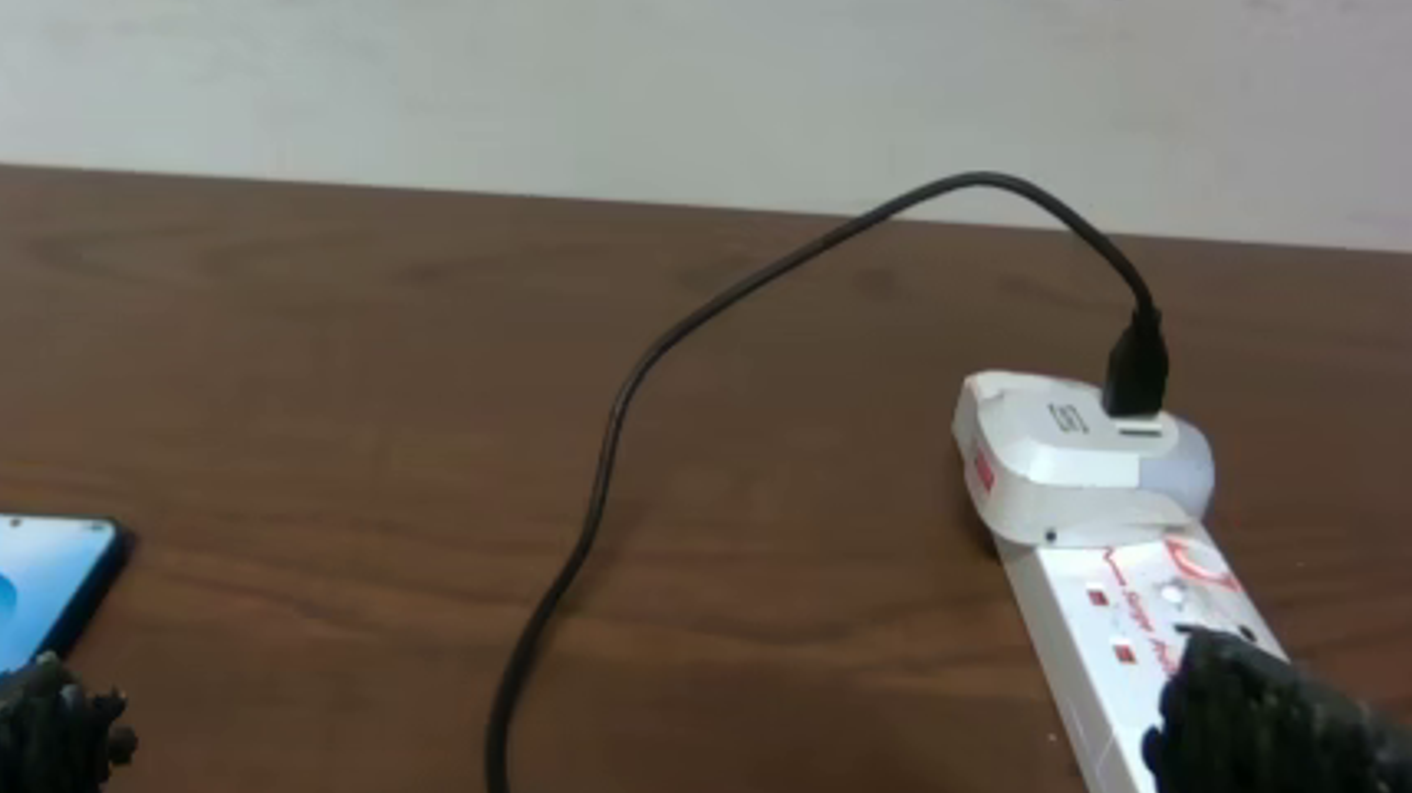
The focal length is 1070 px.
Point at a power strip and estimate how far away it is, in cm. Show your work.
Pixel: (1081, 478)
Endpoints: (1038, 656), (1237, 577)
Size in pixels = sqrt((1237 - 1038)**2 + (656 - 577)**2) = 214 px
Actual size ~ 6.7 cm
Depth = focal length * actual size / size in pixels = 1070 * 6.7 / 214 = 33.5 cm
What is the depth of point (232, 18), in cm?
58.2
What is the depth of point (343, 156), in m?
0.619
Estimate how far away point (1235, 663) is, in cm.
8.6
